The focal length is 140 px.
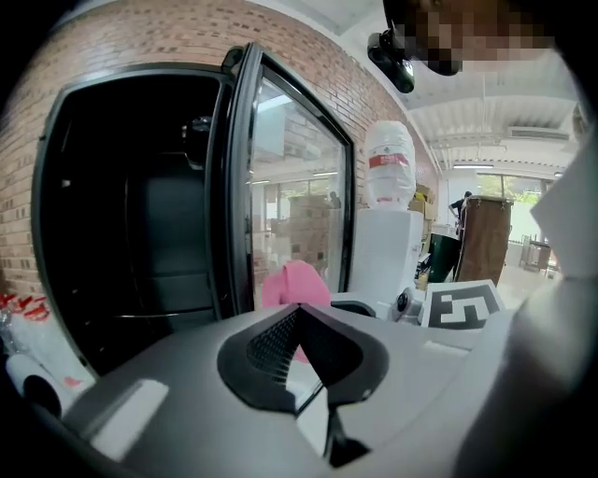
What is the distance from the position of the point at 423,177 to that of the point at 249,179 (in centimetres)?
326.1

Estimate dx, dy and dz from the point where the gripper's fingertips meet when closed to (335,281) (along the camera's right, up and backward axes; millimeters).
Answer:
(103, -86, -301)

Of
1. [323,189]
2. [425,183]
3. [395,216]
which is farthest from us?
[425,183]

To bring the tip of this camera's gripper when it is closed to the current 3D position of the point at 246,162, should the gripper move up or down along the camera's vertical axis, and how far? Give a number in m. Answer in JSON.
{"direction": "up", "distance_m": 0.127}

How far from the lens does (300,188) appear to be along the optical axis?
263mm

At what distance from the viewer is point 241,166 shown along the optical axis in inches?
4.90

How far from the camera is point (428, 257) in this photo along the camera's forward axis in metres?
1.135

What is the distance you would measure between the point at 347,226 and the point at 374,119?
4.280ft

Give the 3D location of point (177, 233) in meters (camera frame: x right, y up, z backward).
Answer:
(-0.398, 0.007, -0.374)

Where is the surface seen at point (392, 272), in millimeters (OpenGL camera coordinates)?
(427, -166, -566)

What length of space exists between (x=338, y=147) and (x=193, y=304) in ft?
2.313

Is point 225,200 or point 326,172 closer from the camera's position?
point 225,200

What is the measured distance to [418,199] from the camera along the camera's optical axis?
1028 millimetres

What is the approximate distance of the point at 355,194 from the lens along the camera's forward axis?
0.389 m

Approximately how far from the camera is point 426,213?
1.009 meters

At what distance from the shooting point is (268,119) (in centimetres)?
17.5

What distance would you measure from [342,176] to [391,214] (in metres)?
0.349

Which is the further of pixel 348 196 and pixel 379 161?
pixel 379 161

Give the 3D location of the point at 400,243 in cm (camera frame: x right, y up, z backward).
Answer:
(43.5, -3.1, -53.2)

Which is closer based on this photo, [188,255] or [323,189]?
[323,189]

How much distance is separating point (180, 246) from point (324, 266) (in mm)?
460

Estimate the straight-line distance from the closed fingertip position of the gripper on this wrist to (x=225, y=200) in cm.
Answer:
11.9

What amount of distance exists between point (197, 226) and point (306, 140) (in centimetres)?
41.5

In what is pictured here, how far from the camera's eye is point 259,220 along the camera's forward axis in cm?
20.1

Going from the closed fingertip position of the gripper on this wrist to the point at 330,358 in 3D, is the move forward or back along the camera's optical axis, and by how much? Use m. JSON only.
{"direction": "back", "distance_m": 0.040}

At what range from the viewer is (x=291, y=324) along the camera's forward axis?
0.093m

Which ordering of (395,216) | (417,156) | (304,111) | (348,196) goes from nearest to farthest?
(304,111) < (348,196) < (395,216) < (417,156)
